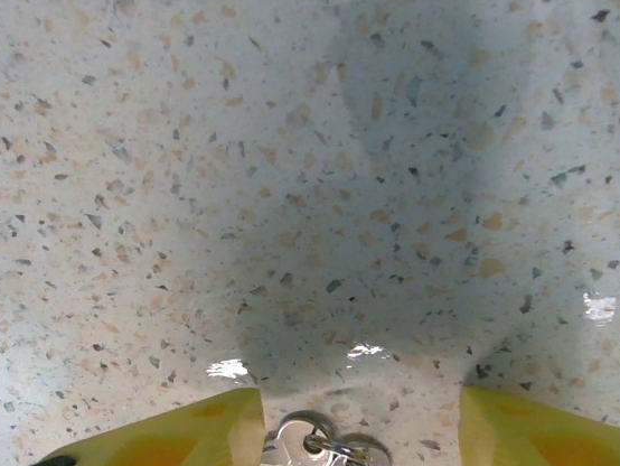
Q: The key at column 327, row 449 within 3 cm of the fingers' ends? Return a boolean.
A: True
